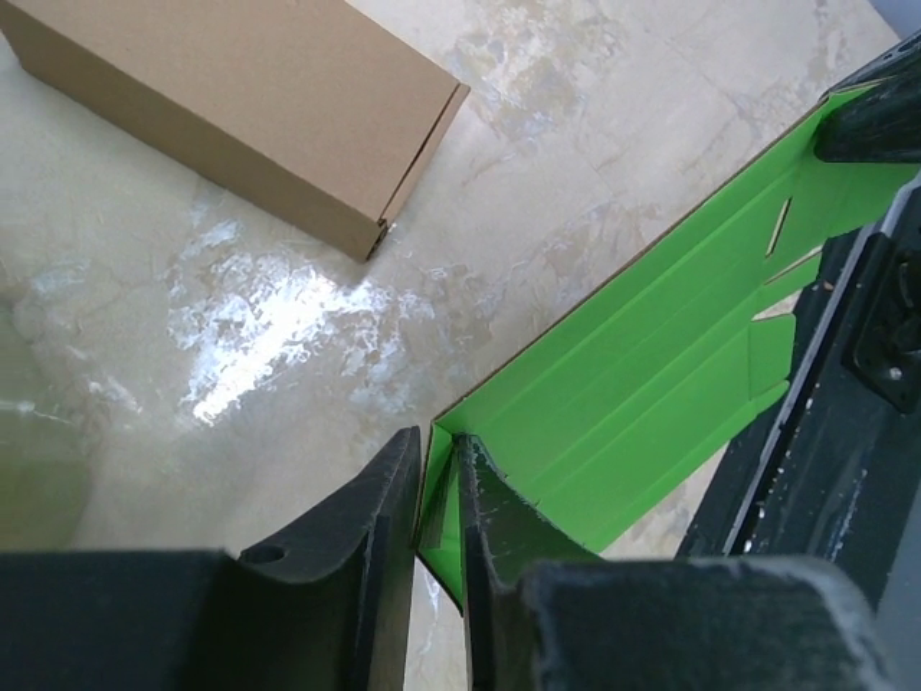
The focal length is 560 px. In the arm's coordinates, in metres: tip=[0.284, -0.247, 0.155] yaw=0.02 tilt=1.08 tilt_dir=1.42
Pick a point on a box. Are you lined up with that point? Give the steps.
Box: at (292, 101)
Spot straight below the gripper: (438, 442)
Error right in the image ≈ -0.045 m
Error up in the image ≈ 0.151 m
Image right, in the arm's axes = (cos(yaw), sin(yaw)) = (cos(0.02), sin(0.02)) = (1.000, 0.020)
Image up, in the arm's axes = (-sin(yaw), cos(yaw)) = (-0.020, 1.000)
Move = error right * image right + error up * image up = -0.045 * (1.000, 0.020) + 0.151 * (-0.020, 1.000) = (-0.048, 0.150) m
New position = tip + move = (0.284, -0.247) + (-0.048, 0.150) = (0.236, -0.097) m
Distance to move = sqrt((-0.048)^2 + 0.150^2) = 0.157 m
Lined up (within 0.02 m)? 0.157 >= 0.02, so no
